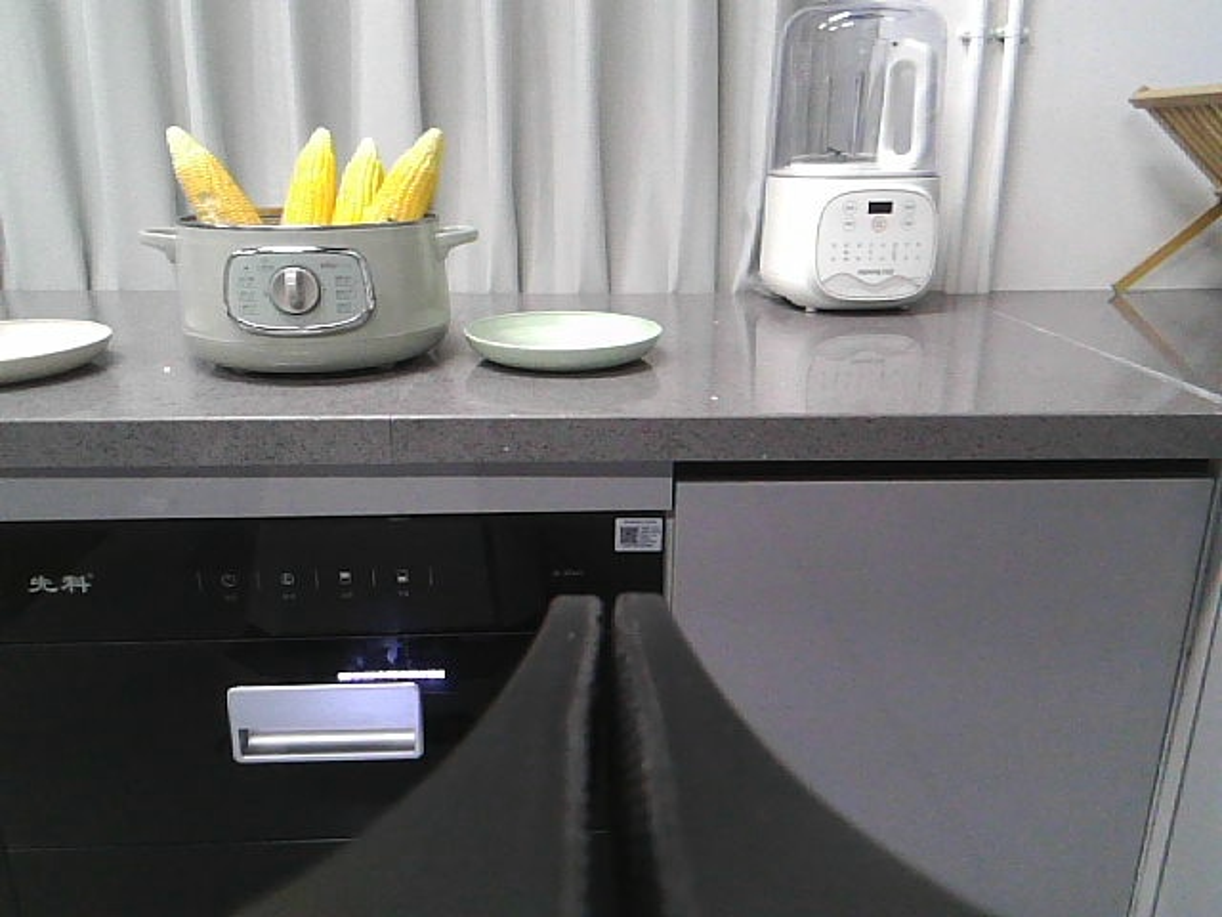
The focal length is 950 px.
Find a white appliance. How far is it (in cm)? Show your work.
Position in the image: (854, 161)
Edges: (768, 149), (935, 161)
Apparent size = √((935 − 768)² + (161 − 149)²) = 167 px
True size ≈ 22.1 cm
Distance from the camera = focal length × true size ÷ apparent size = 950 × 22.1 ÷ 167 = 125.7 cm
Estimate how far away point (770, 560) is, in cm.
79.6
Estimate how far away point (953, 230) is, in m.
1.336
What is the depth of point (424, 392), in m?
0.801
